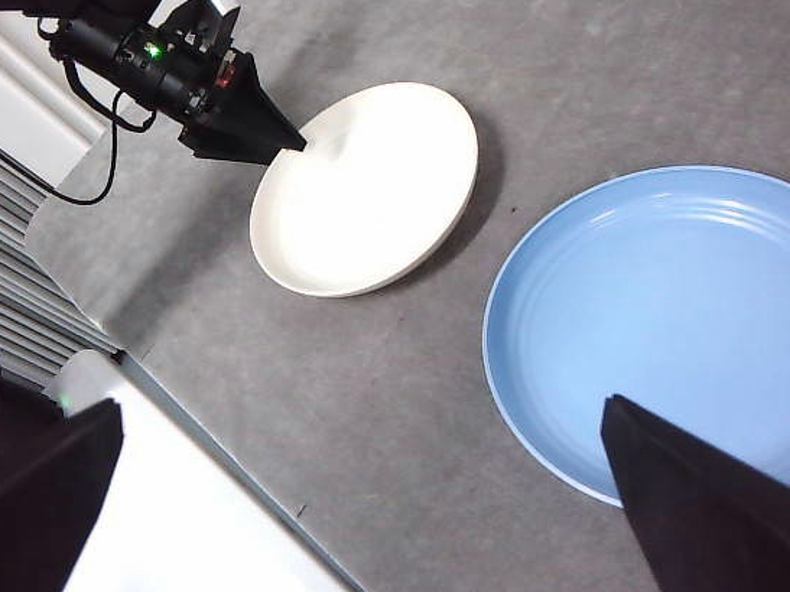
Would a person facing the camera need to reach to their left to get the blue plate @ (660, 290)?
yes

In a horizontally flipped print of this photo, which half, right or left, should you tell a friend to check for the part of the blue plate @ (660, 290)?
left

